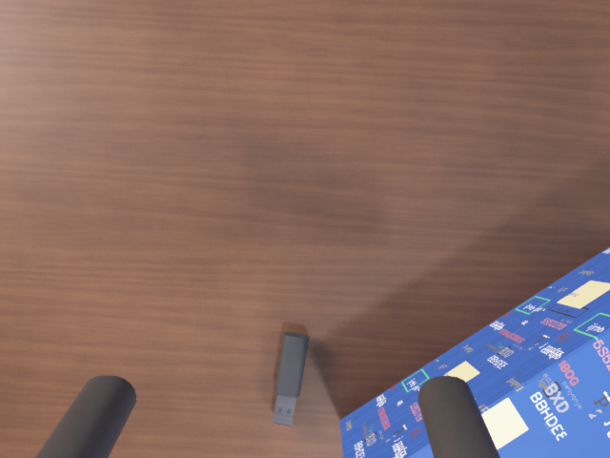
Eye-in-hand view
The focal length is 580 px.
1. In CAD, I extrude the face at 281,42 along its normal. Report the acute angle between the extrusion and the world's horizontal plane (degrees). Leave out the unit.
90
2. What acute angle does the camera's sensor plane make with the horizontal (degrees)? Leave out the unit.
2
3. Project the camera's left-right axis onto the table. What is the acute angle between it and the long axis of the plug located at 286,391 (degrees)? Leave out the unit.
81
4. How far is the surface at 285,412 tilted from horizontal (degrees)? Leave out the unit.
0
